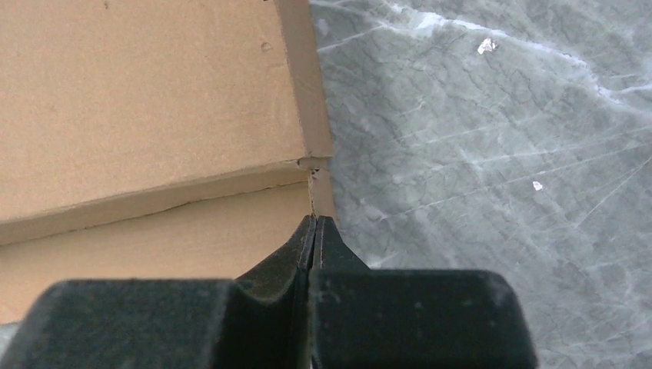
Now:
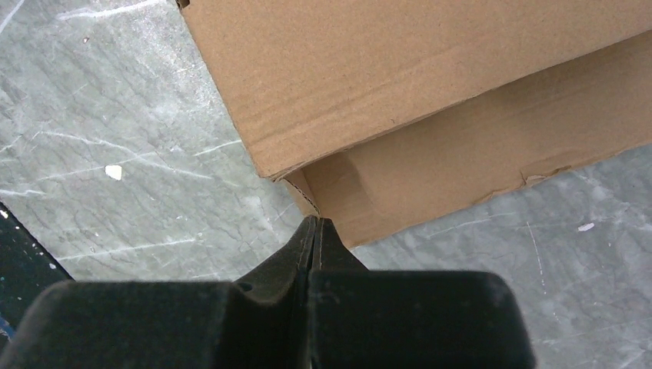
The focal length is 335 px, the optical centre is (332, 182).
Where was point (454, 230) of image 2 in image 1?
hidden
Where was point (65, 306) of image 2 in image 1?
on the gripper
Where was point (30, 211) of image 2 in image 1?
out of view
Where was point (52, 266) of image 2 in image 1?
out of view
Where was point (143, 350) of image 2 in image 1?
on the gripper
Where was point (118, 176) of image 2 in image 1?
out of view
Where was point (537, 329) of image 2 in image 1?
out of view
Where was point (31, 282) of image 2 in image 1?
out of view
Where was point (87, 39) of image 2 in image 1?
out of view
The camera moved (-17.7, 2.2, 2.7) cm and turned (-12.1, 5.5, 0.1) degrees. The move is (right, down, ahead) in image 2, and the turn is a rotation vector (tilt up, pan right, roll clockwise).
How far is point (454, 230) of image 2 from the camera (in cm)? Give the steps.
Same point in image 1: hidden, so can't triangulate
Depth by eye ≈ 18.6 cm
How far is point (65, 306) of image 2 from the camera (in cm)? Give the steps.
Same point in image 1: it moves with the camera, so can't triangulate
Depth by eye ≈ 3.2 cm
